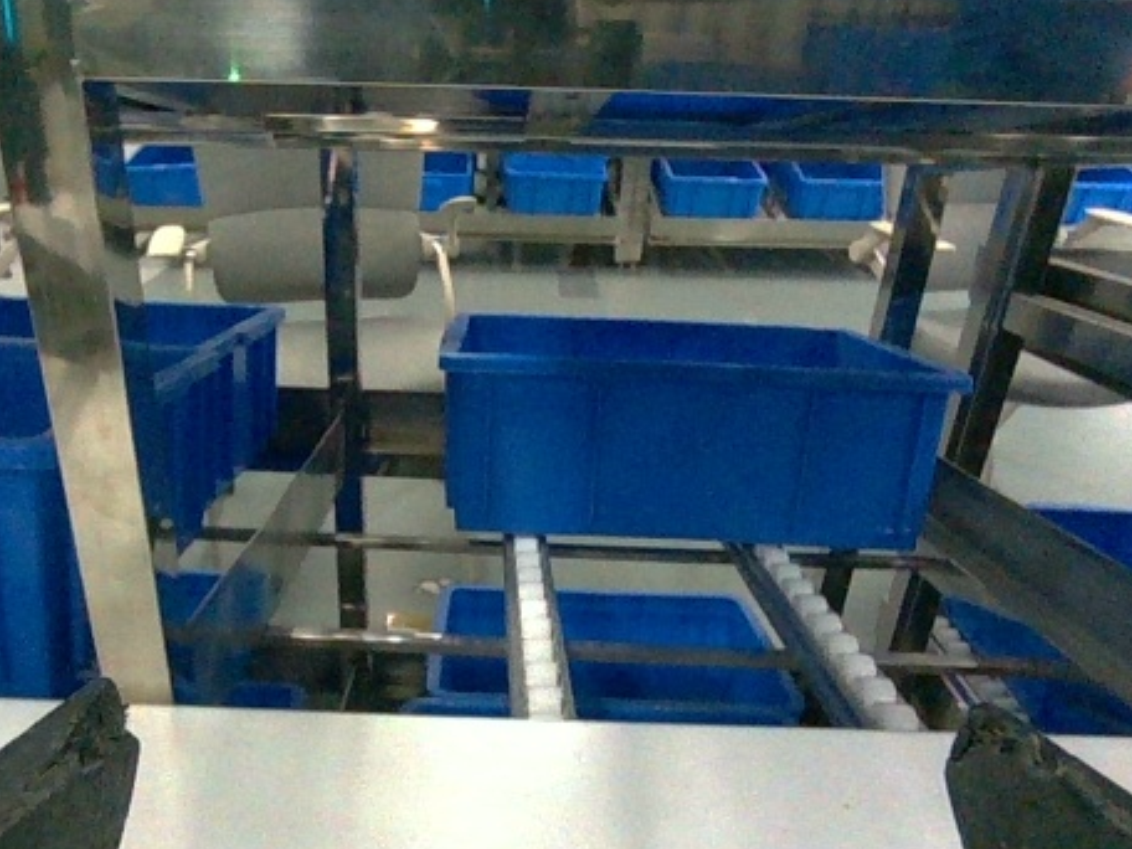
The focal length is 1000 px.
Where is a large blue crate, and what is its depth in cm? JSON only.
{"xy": [783, 467], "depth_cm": 91.0}
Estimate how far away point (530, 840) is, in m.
0.453
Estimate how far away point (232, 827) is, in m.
0.453
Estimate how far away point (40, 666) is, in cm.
59.8
